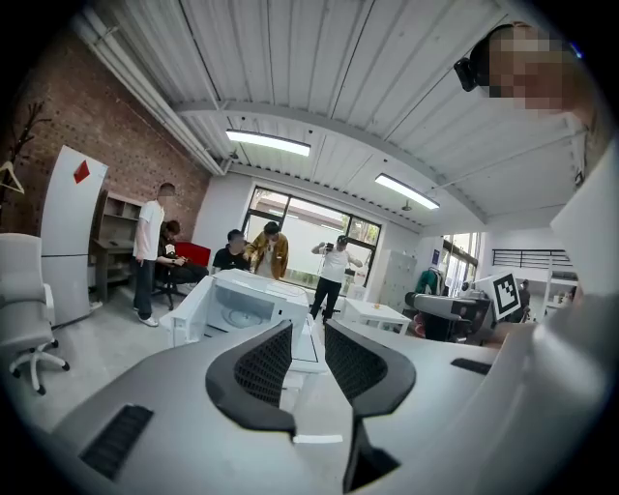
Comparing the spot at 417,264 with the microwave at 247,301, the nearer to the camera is the microwave at 247,301.
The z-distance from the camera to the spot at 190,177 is 2.4 m.
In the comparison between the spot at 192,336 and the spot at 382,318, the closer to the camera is the spot at 192,336.
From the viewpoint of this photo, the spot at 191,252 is 2.6 m away.
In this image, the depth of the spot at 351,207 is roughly 3.6 m.
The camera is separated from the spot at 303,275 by 3.8 m.
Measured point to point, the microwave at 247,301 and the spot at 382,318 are 1.6 m apart.
